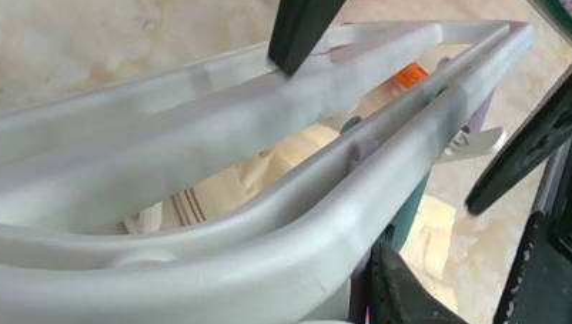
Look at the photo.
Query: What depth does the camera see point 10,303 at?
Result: Approx. 2.8 in
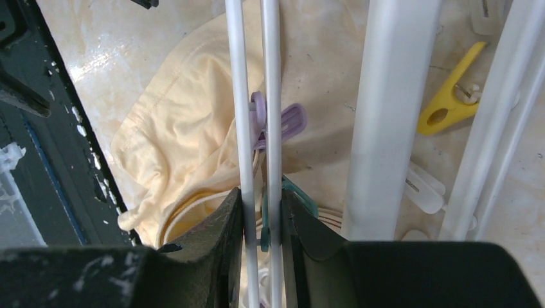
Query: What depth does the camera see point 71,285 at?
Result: Approx. 1.2 in
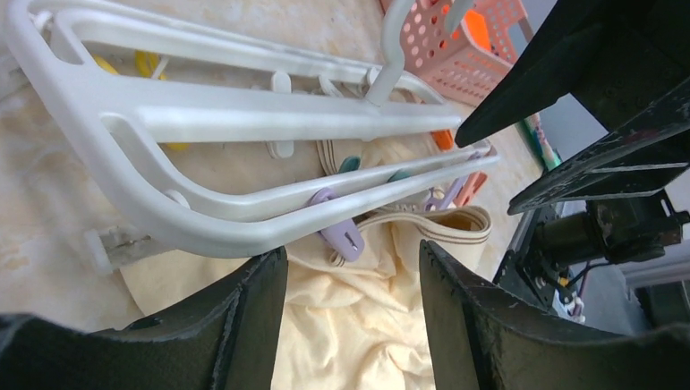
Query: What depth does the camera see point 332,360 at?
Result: Approx. 8.8 in
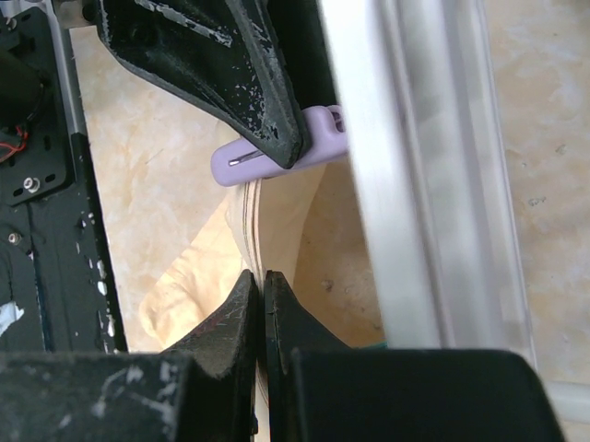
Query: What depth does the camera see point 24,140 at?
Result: Approx. 13.7 in
